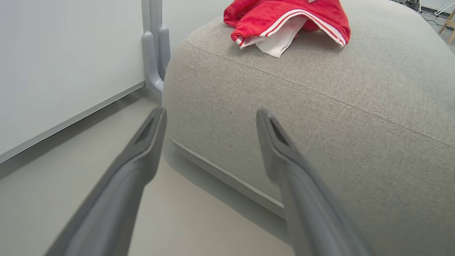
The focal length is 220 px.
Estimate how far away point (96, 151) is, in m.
0.583
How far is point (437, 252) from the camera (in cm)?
28.0
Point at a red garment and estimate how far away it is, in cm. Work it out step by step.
Pixel: (272, 2)
Edge pixels: (226, 23), (343, 10)
Size in pixels = √((343 - 226)² + (23 - 10)²) = 118 px
Physical size ≈ 18.8 cm
Distance from the camera = focal length × physical size / size in pixels = 220 × 18.8 / 118 = 35.1 cm
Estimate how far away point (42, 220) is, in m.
0.432
